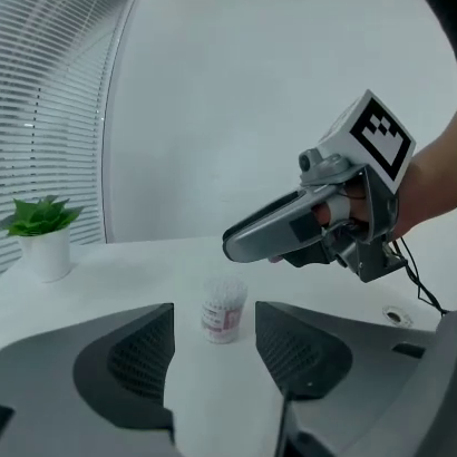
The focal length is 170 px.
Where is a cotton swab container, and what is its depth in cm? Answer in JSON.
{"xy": [224, 308], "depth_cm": 15.6}
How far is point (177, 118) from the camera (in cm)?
68.5
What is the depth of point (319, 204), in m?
0.11
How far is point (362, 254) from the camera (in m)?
0.12
